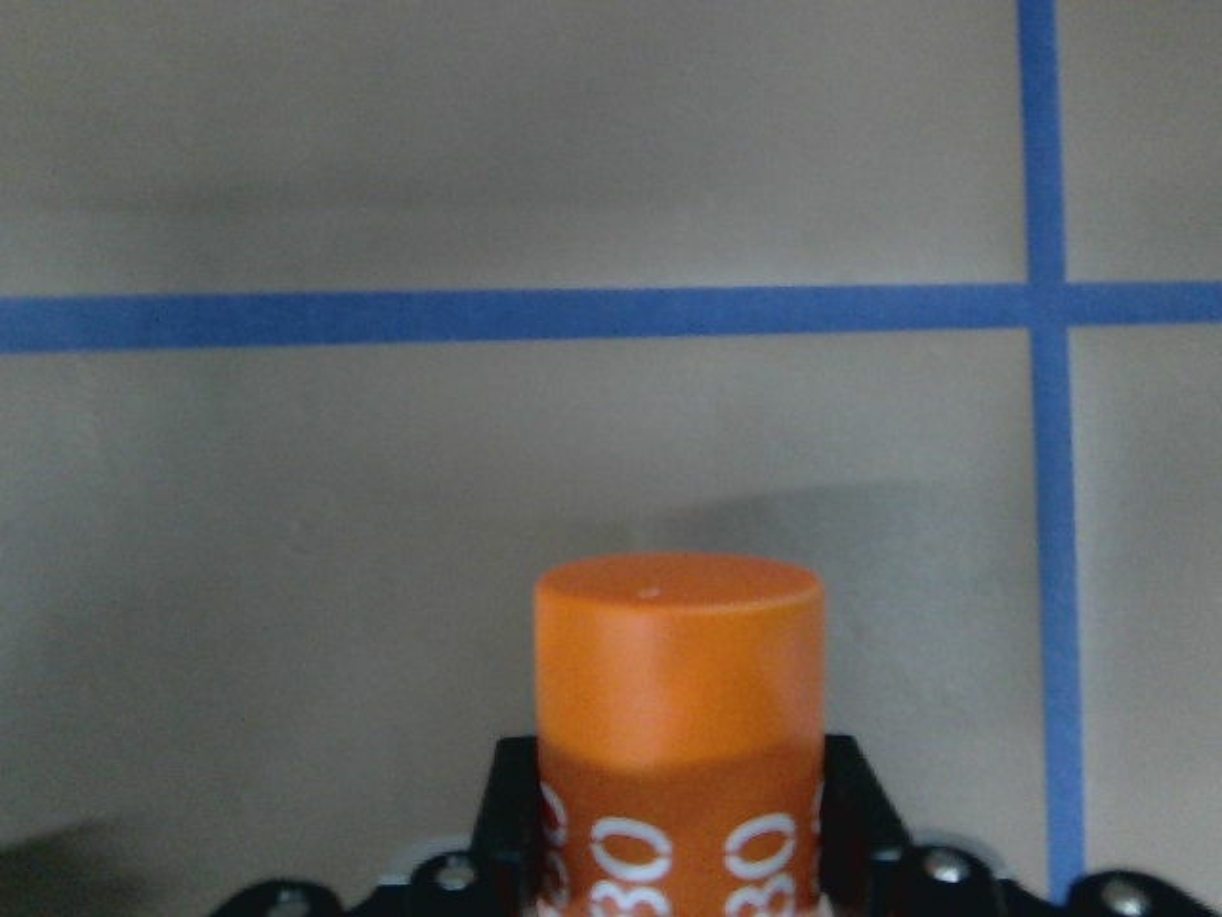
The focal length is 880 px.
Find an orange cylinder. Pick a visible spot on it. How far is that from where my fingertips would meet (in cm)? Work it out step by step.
Where the fingertips would meet: pixel (684, 779), depth ≈ 16.0 cm
Orange cylinder: pixel (676, 660), depth ≈ 13.0 cm
Forward = object depth - fingertip depth = 13.0 - 16.0 = -3.0 cm
Right of the fingertips ≈ -0.3 cm
Down from the fingertips ≈ -2.9 cm
Distance = √(forward² + right² + down²) = √((-3.0)² + (-0.3)² + (-2.9)²) = 4.2 cm
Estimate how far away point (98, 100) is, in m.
0.161
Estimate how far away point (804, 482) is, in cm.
19.3
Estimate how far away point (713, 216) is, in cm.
18.7
